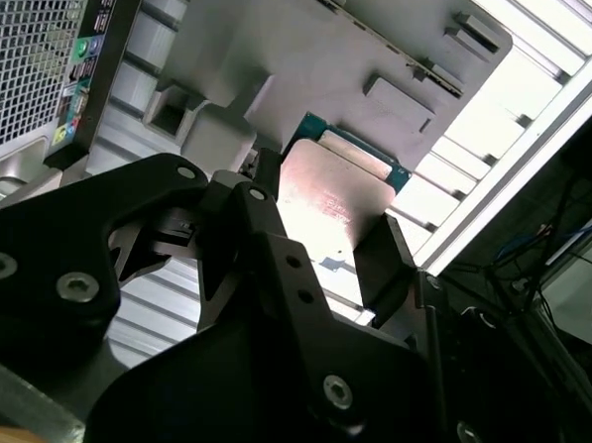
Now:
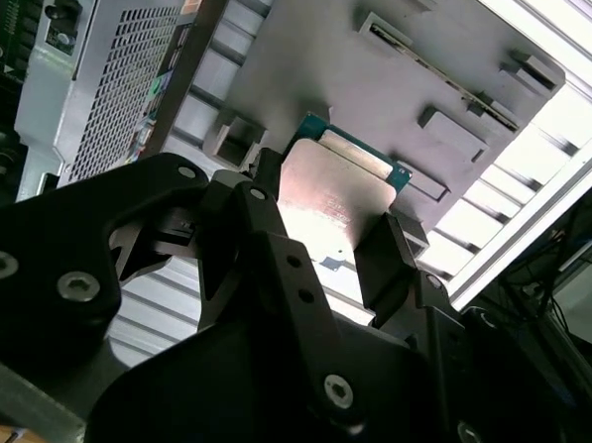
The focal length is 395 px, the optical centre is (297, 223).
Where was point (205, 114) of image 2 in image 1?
[144, 84]
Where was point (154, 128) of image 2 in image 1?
[88, 96]
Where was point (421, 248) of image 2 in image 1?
hidden
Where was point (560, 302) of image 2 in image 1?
[548, 298]
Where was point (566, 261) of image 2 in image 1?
[553, 254]
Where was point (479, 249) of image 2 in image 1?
[437, 227]
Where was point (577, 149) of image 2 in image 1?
[531, 120]
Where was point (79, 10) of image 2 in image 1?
out of view
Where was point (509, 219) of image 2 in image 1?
[465, 196]
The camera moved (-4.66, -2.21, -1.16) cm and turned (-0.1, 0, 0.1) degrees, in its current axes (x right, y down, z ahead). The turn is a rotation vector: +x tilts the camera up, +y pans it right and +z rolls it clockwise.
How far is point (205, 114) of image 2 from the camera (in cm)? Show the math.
Match in image 1: (144, 84)
Lens distortion: small
Without the rotation = (144, 84) rotated by (0.1, 0, -0.1) degrees = (144, 83)
Parallax in x = 144 - 205 = -61 px
Pixels from centre = 144 - 297 = -153 px
Depth = (focal length * move right - pixels from centre * move ahead) / parallax = (395 * (-4.66) - (-153) * (-1.16)) / (-61) = (-1840.7 - 177.48) / (-61) = -2018.18 / (-61) = 33.1 cm
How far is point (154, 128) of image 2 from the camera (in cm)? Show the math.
Match in image 1: (88, 96)
Lens distortion: small
Without the rotation = (88, 96) rotated by (0.1, 0, -0.1) degrees = (88, 96)
Parallax in x = 88 - 154 = -66 px
Pixels from centre = 88 - 297 = -209 px
Depth = (focal length * move right - pixels from centre * move ahead) / parallax = (395 * (-4.66) - (-209) * (-1.16)) / (-66) = (-1840.7 - 242.44) / (-66) = -2083.14 / (-66) = 31.6 cm
